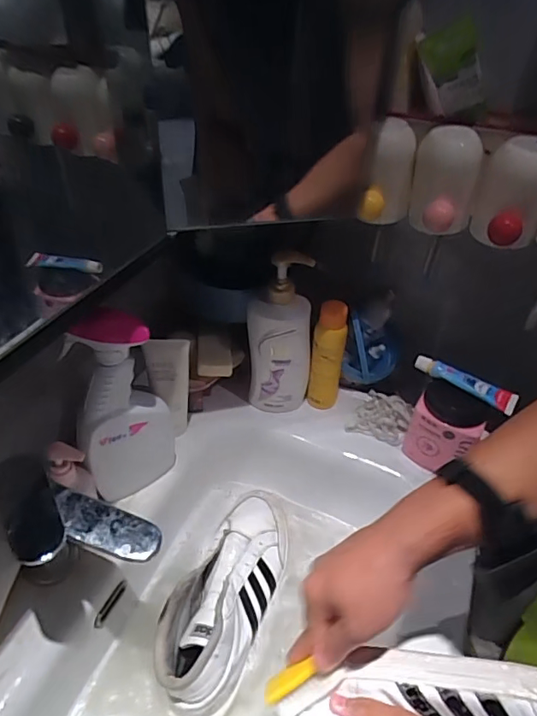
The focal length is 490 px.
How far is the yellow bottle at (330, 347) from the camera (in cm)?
69.3
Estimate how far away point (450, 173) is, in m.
0.509
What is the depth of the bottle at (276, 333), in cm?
66.3
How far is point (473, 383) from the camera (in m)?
0.600
